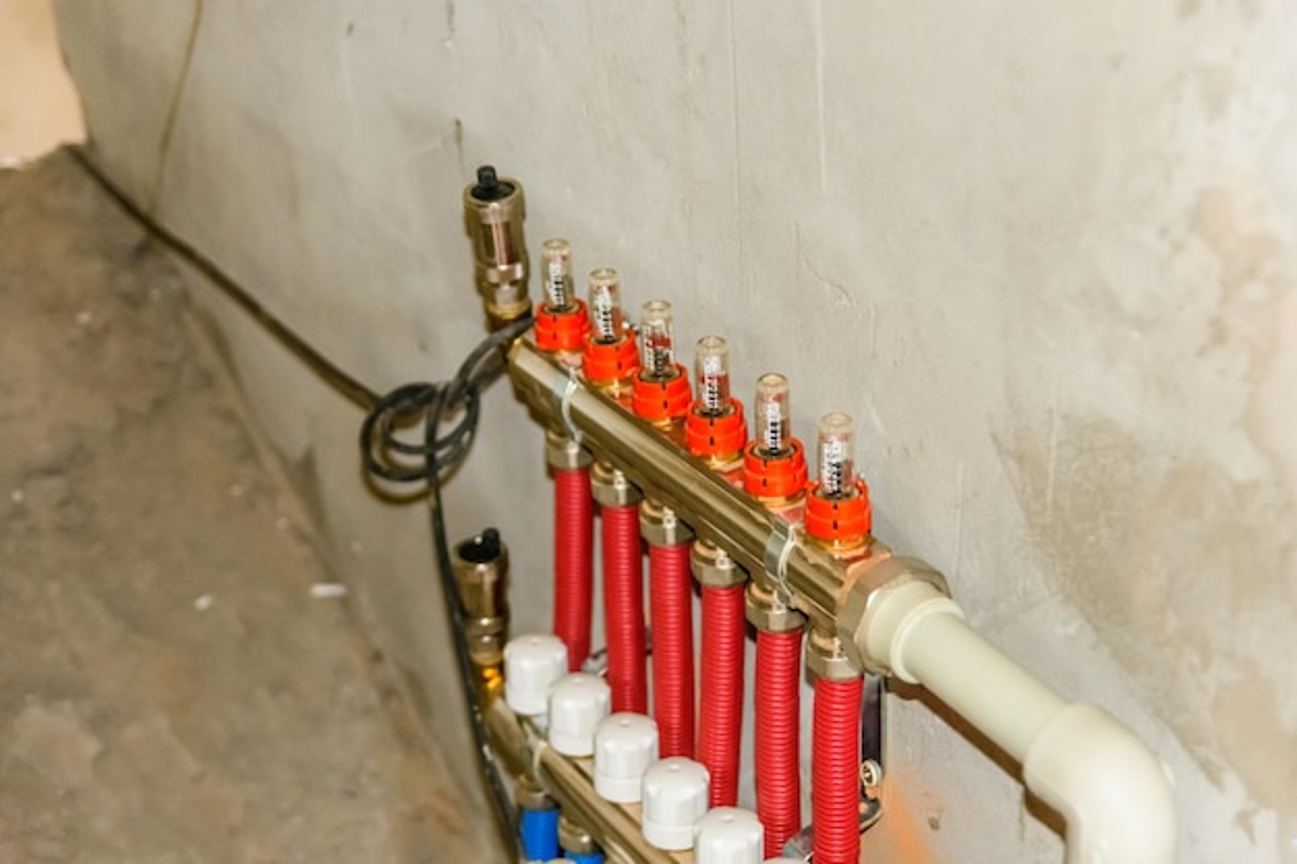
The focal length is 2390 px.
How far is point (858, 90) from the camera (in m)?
1.091
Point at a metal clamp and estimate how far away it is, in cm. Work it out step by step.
Position in the image: (782, 556)
Endpoints: (780, 599), (782, 521)
Size in pixels = √((782 - 780)² + (599 - 521)²) = 78 px
Real size ≈ 3.8 cm
Distance = focal length · real size / size in pixels = 2390 · 3.8 / 78 = 116.4 cm
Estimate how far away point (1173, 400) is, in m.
1.002
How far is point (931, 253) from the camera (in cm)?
108.5
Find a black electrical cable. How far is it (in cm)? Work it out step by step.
Position in the image: (228, 286)
Endpoints: (67, 150), (369, 407)
Size in pixels = √((369 - 67)² + (407 - 150)²) = 397 px
Real size ≈ 28.7 cm
Distance = focal length · real size / size in pixels = 2390 · 28.7 / 397 = 172.8 cm
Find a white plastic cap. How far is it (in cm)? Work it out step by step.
Position in the image: (674, 802)
Endpoints: (666, 848), (682, 757)
Size in pixels = √((682 - 666)² + (848 - 757)²) = 92 px
Real size ≈ 4.8 cm
Distance = focal length · real size / size in pixels = 2390 · 4.8 / 92 = 124.7 cm
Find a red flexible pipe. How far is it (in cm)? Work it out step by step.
Position in the image: (777, 738)
Endpoints: (777, 635), (777, 856)
Size in pixels = 856 - 635 = 221 px
Real size ≈ 11.3 cm
Distance = focal length · real size / size in pixels = 2390 · 11.3 / 221 = 122.2 cm
